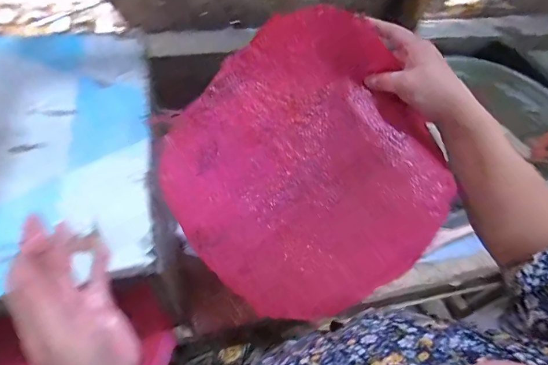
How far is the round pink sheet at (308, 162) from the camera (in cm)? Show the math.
Opposite edges: (223, 62), (398, 278)
True size ≈ 32.9 cm
Size in pixels = √((398 - 223)² + (278 - 62)²) = 278 px
Focal length ≈ 340 px
Depth = focal length · true size / size in pixels = 340 · 32.9 / 278 = 40.2 cm
